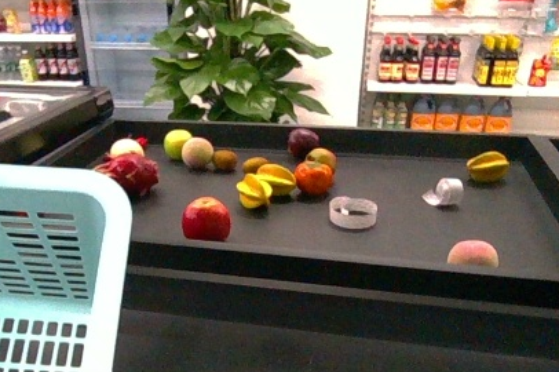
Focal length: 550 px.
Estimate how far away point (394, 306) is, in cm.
76.2
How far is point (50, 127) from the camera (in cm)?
131.6
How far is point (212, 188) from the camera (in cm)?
128.4
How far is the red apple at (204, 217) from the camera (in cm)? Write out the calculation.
True size ≈ 9.1 cm
Endpoints: (182, 216), (230, 220)
Size in the image = √((230 − 182)² + (220 − 216)²) = 48 px
Depth = focal length × true size / size in the image = 550 × 9.1 / 48 = 104.3 cm
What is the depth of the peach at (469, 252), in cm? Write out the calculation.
True size ≈ 7.5 cm
Endpoints: (449, 252), (497, 254)
Size in the image = √((497 − 449)² + (254 − 252)²) = 48 px
Depth = focal length × true size / size in the image = 550 × 7.5 / 48 = 85.9 cm
